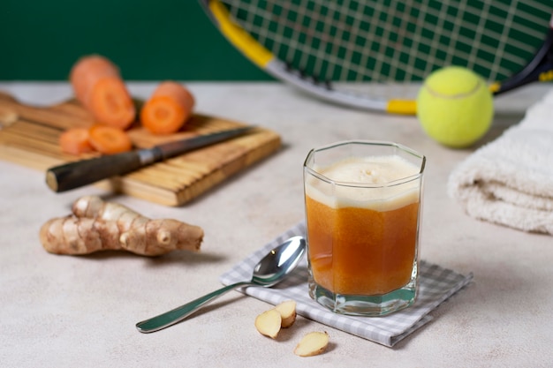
Based on the photo, the length of the checkered cloth napkin @ (358, 326) is estimated at 15.7 centimeters.
The width across the tennis ball @ (455, 107) works out to 6.7 centimeters.
The glass of carrot juice sits 73.2 centimeters from the camera.
In terms of distance to the camera, between the knife and the metal spoon the larger belongs to the knife.
Physically, the ginger root @ (116, 231) is about 11.1 centimeters in length.
The estimate for the length of the glass of carrot juice is 10.8 centimeters.
Out of the checkered cloth napkin @ (358, 326) and the tennis ball @ (455, 107), closest to the camera is the checkered cloth napkin.
